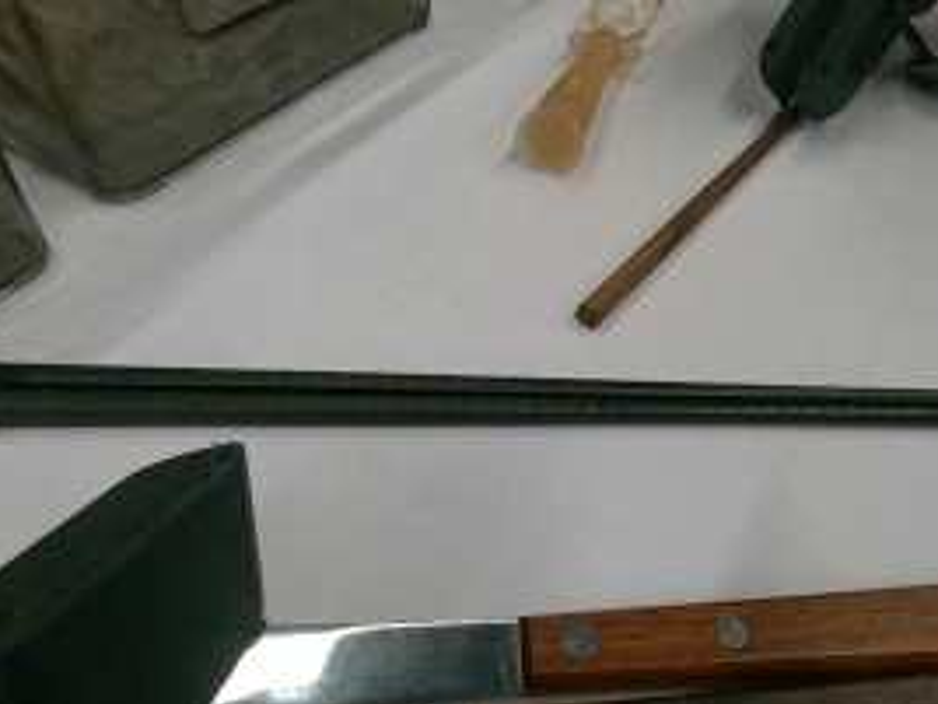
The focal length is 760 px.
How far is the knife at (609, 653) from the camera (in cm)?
12.8
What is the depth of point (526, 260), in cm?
20.5
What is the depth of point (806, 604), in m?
0.136
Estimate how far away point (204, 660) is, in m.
0.076
